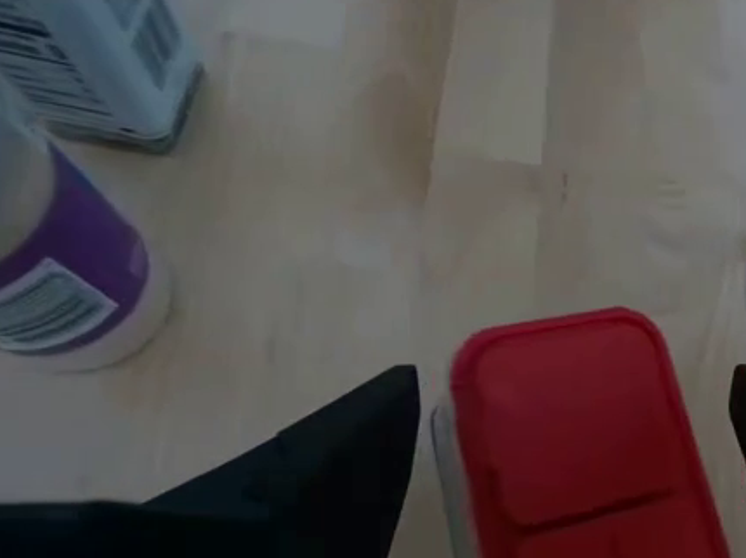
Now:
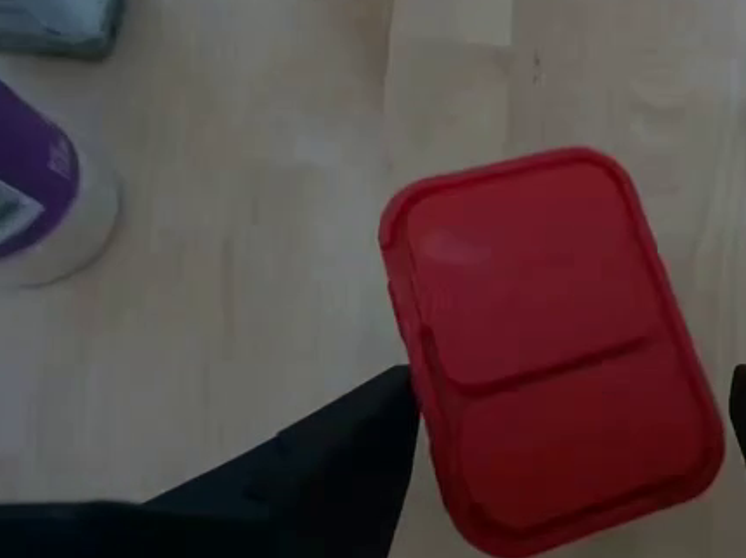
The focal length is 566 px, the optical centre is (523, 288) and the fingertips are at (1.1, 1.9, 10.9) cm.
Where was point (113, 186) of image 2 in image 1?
[167, 273]
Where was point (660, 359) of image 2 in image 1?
[683, 510]
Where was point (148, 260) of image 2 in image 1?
[197, 350]
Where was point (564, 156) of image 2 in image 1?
[608, 316]
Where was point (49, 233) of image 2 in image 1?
[116, 326]
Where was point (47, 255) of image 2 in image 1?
[108, 346]
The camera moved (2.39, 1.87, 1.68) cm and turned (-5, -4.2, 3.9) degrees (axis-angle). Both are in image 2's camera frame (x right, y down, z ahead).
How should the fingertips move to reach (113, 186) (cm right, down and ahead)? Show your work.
Match in image 1: (167, 273)
Lens distortion: small
Without the rotation = (167, 273) rotated by (5, 4.2, -3.9) degrees = (219, 247)
Shift in x = 219 - 113 = 106 px
Pixels from centre = 219 - 523 = -304 px
Depth = (focal length · move right - pixels from centre · move ahead) / shift = (566 · 2.39 - (-304) · 1.68) / 106 = (1352.74 - (-510.72)) / 106 = 1863.46 / 106 = 17.6 cm
Right of the camera ≈ -13.0 cm
Down from the camera ≈ -3.2 cm
Offset = (right, down, depth) - fingertips = (-13.0, -3.2, 17.6) - (1.1, 1.9, 10.9) = (-14.1, -5.1, 6.7) cm
If I closed now, would that point be between the fingertips? no
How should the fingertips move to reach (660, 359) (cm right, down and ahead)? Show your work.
Match in image 1: (683, 510)
Lens distortion: small
Without the rotation = (683, 510) rotated by (5, 4.2, -3.9) degrees = (737, 447)
Shift in y = 447 - 359 = 88 px
Pixels from centre = 447 - 288 = 159 px
Depth = (focal length · move down - pixels from centre · move ahead) / shift = (566 · 1.87 - 159 · 1.68) / 88 = (1058.42 - 267.12) / 88 = 791.3 / 88 = 9.0 cm
Right of the camera = (x - centre x) · depth / focal length = (660 - 523) · 9.0 / 566 = 2.2 cm
Down from the camera = (y - centre y) · depth / focal length = (359 - 288) · 9.0 / 566 = 1.1 cm
Offset = (right, down, depth) - fingertips = (2.2, 1.1, 9.0) - (1.1, 1.9, 10.9) = (1.1, -0.8, -1.9) cm
If I closed now, would that point be between the fingertips? maybe
